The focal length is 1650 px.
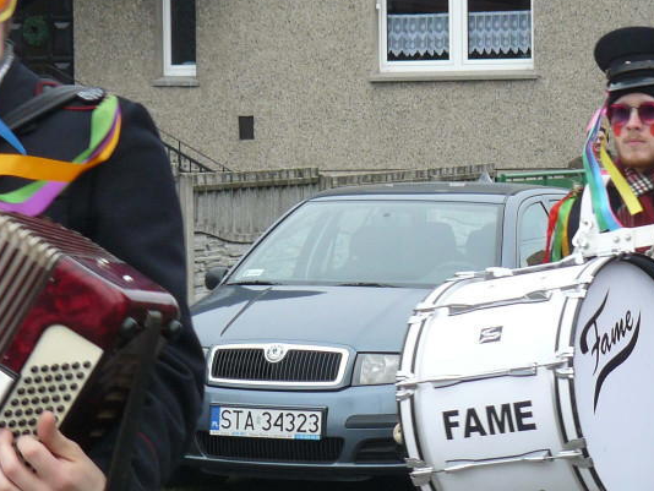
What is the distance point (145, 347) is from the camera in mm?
2066

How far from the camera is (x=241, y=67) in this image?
18.9 m

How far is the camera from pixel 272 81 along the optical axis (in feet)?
61.9

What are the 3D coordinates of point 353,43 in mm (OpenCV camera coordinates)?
(295, -2266, 18499)

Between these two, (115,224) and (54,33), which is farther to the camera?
(54,33)

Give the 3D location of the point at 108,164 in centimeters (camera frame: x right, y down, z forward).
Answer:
(-32, -12, 243)

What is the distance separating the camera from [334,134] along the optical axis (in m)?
18.8

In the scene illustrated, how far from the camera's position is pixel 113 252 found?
7.79 ft

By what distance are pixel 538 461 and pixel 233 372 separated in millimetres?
4632

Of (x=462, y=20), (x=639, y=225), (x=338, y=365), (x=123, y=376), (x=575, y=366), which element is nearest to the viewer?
(x=123, y=376)

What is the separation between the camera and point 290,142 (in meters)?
18.9

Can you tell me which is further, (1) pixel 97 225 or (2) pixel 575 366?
(2) pixel 575 366

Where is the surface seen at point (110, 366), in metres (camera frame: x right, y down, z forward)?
(-0.27, 0.15, 2.04)

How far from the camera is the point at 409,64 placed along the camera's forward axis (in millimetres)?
18638

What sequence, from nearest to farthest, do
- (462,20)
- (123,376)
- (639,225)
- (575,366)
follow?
(123,376) < (575,366) < (639,225) < (462,20)

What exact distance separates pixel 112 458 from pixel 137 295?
0.76 feet

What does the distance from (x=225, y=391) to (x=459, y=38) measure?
10702 millimetres

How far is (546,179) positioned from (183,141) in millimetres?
5076

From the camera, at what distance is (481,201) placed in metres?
9.33

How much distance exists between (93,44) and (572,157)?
5.75m

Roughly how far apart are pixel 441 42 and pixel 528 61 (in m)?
1.00

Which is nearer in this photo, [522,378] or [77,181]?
[77,181]

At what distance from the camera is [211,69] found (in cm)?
1900
